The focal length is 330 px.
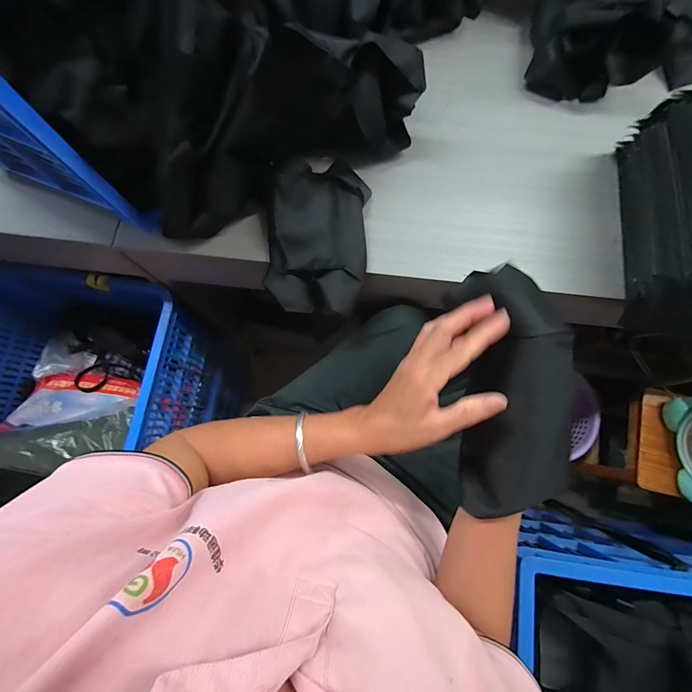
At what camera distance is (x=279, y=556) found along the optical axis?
0.255m

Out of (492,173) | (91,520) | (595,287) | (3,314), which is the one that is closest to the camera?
(91,520)

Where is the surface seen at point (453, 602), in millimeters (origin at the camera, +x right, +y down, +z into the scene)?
(109, 260, 340)

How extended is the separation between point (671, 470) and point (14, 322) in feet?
4.741

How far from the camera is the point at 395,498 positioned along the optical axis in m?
0.426

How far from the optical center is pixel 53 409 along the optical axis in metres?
0.715

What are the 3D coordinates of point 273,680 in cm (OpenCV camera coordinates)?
(-3.5, 16.1, 16.1)

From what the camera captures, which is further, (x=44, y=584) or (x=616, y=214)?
(x=616, y=214)

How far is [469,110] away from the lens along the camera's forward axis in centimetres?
55.8

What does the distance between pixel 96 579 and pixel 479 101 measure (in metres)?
0.756

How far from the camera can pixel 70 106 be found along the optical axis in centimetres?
32.8

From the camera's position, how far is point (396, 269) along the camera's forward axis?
0.506 metres

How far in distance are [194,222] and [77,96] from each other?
16.4 centimetres

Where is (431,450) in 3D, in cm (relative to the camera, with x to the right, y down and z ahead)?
(13.1, 16.1, 51.3)

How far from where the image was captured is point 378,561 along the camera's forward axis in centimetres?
29.2

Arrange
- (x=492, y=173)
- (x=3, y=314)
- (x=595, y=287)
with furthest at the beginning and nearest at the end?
(x=3, y=314), (x=492, y=173), (x=595, y=287)

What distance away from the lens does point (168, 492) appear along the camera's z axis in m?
0.271

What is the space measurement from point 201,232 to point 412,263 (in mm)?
312

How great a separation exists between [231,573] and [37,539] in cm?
11.1

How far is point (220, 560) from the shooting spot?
0.221 m

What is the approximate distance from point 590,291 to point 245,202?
1.714ft

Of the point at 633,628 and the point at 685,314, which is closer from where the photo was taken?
the point at 685,314

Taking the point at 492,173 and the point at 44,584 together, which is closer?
the point at 44,584
